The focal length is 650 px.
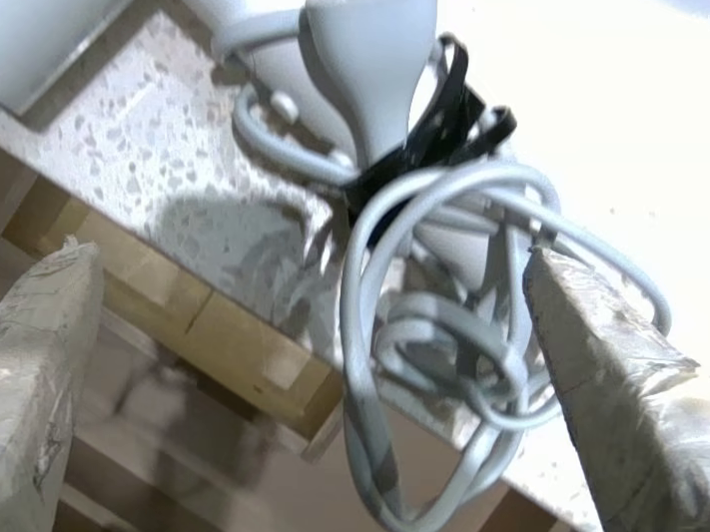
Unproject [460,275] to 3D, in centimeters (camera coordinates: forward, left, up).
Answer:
(18.1, -2.8, -0.3)

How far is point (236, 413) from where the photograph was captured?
2.394ft

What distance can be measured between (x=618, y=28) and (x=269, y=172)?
0.24 metres

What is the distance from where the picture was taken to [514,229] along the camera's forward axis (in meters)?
0.17

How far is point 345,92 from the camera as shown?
0.493 ft

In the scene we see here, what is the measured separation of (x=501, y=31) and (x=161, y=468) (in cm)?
65.1

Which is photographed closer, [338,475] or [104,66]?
[104,66]

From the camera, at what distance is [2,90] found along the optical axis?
14.6cm

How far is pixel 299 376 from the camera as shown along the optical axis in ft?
2.46

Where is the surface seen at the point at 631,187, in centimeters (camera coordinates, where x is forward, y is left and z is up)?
(22.0, -8.7, 2.5)

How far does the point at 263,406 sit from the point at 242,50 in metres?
0.61

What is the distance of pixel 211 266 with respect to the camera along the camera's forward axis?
0.20 metres

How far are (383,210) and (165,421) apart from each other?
64.5cm

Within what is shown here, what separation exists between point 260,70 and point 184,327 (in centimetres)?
60.2

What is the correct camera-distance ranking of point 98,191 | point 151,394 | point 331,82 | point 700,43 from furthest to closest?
point 151,394 → point 700,43 → point 98,191 → point 331,82

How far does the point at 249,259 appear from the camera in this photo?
7.88 inches

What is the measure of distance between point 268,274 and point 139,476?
0.61m

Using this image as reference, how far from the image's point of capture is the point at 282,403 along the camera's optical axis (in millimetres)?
745

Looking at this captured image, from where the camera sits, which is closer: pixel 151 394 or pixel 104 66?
pixel 104 66

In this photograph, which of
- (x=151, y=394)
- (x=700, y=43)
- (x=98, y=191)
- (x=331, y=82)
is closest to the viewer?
(x=331, y=82)

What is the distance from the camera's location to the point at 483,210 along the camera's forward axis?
16.9cm

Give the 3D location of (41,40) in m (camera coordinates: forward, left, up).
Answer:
(0.146, 0.074, 0.054)
